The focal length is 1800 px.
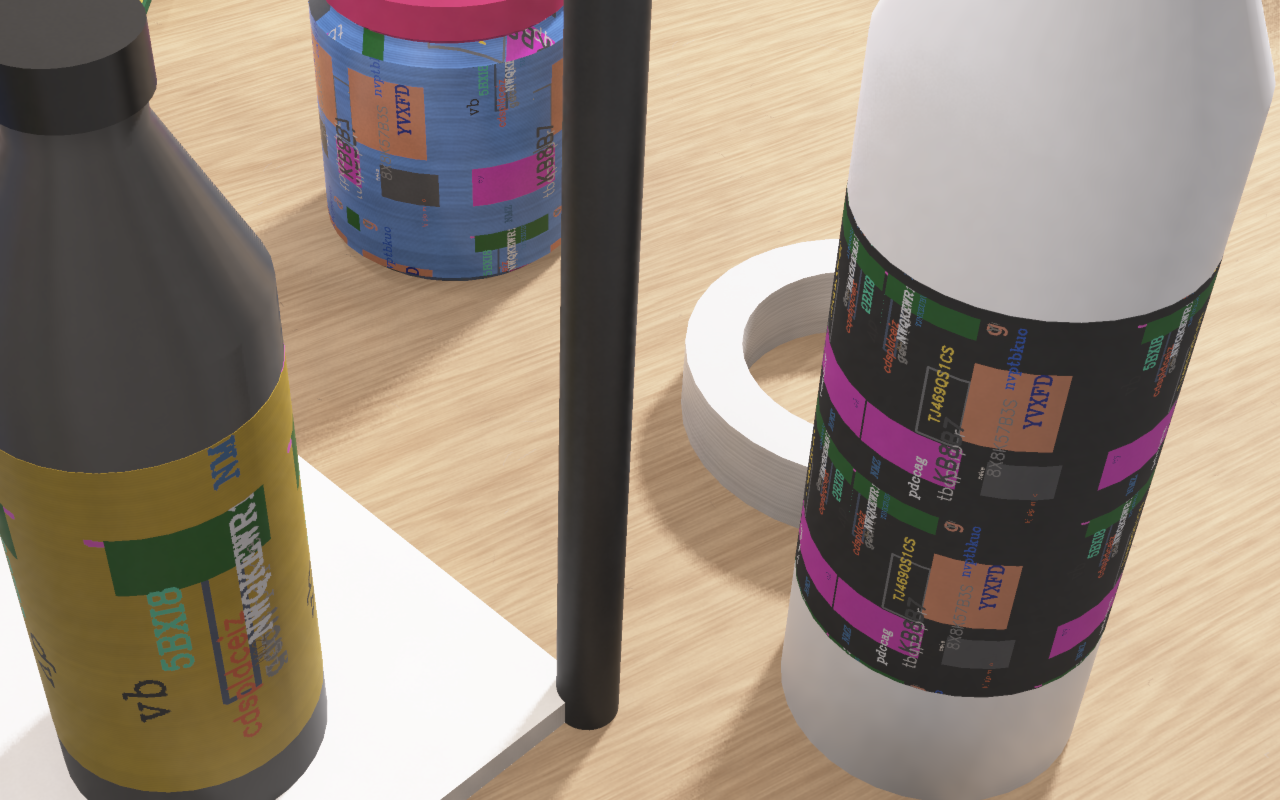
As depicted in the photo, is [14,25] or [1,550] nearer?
[14,25]

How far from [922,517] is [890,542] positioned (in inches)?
0.50

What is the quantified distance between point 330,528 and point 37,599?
4.84 inches

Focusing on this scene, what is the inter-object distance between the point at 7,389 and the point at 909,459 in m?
0.176

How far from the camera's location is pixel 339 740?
0.432 meters

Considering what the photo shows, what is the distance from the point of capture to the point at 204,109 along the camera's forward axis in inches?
25.57

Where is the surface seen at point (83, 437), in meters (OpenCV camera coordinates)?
(-0.102, 0.007, 0.330)

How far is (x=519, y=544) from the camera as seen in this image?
49.5 centimetres

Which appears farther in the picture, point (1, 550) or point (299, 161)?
point (299, 161)

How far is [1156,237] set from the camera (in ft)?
1.070

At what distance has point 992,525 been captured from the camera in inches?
14.68

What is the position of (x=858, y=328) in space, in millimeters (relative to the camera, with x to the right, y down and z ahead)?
(44, -15, 366)

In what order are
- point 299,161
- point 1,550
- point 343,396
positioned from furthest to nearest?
point 299,161, point 343,396, point 1,550

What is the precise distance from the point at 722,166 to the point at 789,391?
0.120m

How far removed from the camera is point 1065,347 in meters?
0.340

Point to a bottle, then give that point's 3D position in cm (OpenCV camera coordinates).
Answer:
(145, 433), at (-9.1, 0.6, 33.2)

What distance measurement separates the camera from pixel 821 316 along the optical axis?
1.848 feet

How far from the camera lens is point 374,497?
1.661 ft
